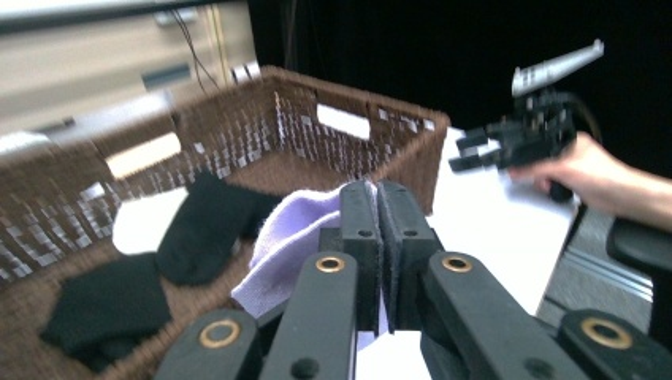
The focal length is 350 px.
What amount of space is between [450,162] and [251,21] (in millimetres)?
1444

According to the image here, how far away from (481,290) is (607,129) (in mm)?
1179

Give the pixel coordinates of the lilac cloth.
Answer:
[294, 233]

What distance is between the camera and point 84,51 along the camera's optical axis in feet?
4.150

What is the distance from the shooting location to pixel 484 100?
119.4 cm

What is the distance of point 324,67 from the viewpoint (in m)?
1.681

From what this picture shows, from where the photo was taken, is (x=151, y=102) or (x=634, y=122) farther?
(x=151, y=102)

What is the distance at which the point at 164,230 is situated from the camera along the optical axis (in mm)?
355

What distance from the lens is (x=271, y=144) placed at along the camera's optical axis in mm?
509

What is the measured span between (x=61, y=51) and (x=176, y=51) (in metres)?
0.422

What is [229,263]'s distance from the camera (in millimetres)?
335

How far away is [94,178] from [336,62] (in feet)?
4.641

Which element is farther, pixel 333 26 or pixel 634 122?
pixel 333 26

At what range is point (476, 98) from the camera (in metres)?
1.208

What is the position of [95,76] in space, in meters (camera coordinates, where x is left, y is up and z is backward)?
(0.934, 0.441, -1.323)

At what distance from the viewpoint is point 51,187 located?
31.5 centimetres

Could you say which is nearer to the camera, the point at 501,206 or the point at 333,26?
the point at 501,206

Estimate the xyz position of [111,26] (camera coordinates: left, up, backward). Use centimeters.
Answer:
(85.2, 62.3, -129.2)
